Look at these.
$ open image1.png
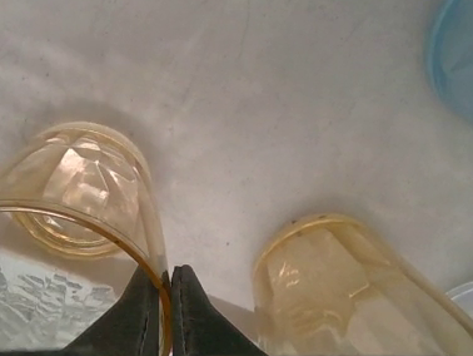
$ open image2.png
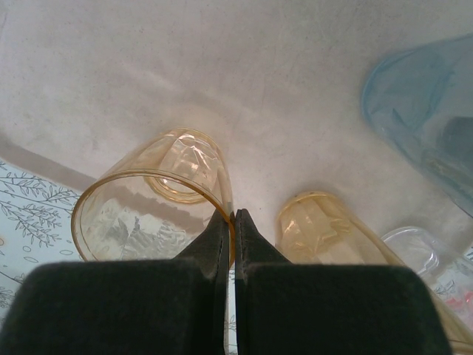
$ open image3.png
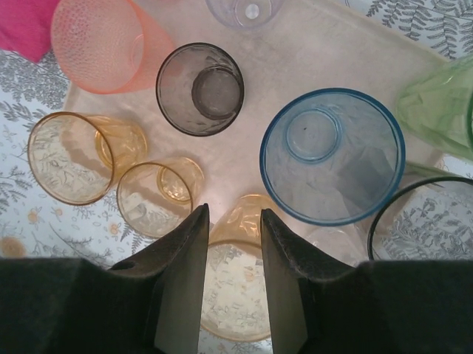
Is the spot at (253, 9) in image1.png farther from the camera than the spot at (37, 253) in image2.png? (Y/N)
N
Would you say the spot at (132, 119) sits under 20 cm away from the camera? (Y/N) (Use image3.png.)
N
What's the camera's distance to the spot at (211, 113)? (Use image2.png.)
20.0 cm
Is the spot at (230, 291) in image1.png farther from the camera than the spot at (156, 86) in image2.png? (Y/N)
Y
